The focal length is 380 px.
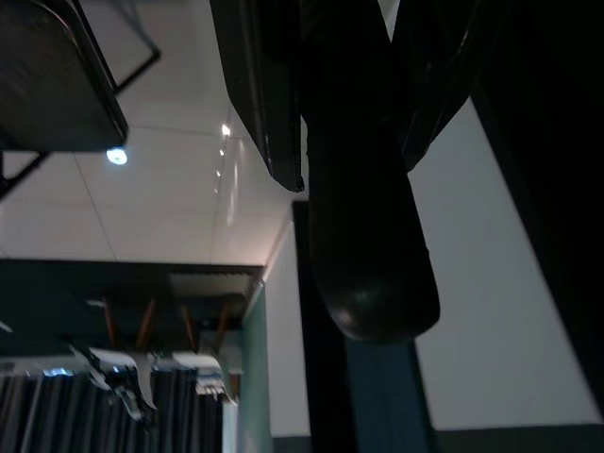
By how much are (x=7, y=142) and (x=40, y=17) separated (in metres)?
0.382

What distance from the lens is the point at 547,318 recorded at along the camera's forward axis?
1.593 ft

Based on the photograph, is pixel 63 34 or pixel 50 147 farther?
pixel 50 147

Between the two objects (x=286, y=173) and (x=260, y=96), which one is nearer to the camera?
(x=260, y=96)

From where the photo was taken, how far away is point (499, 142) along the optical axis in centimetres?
57.3

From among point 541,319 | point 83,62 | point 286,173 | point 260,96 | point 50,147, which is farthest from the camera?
point 50,147

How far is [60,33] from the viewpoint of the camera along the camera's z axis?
23.92 inches

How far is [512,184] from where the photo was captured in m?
0.546

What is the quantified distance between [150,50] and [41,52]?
1.391 ft

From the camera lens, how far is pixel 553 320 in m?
0.479

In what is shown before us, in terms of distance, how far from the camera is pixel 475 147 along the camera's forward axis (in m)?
0.620

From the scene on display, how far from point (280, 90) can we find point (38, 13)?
73.2 cm

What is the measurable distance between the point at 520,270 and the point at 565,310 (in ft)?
0.263

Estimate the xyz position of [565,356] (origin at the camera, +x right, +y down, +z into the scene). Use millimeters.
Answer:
(329, 154, 465)

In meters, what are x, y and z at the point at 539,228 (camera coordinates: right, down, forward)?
(0.322, -0.007, 0.506)

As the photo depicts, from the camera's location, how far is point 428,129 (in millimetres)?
81

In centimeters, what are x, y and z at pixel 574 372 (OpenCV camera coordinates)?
(33.2, 17.0, 45.5)

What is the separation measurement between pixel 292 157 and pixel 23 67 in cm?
81.1

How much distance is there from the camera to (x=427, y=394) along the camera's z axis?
2.360 ft

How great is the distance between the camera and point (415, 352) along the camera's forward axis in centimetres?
76.3

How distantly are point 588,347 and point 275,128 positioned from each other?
528 mm

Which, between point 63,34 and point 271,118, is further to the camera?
point 63,34

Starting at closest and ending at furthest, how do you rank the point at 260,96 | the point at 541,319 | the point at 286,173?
the point at 260,96
the point at 286,173
the point at 541,319
